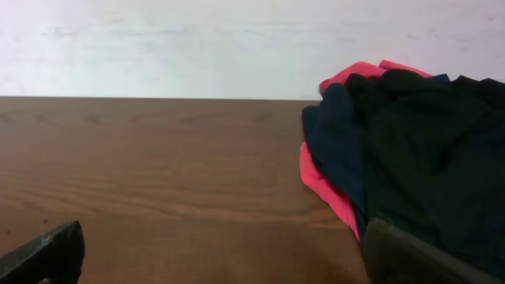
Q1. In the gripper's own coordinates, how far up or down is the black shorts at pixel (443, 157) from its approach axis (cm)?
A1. down 6.2

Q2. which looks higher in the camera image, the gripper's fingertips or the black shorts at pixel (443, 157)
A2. the black shorts at pixel (443, 157)

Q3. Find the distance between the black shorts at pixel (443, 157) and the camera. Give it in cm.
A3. 27.9

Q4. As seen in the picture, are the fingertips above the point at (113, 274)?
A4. yes

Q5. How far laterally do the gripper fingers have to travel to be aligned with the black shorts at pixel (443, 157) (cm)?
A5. right 21.9

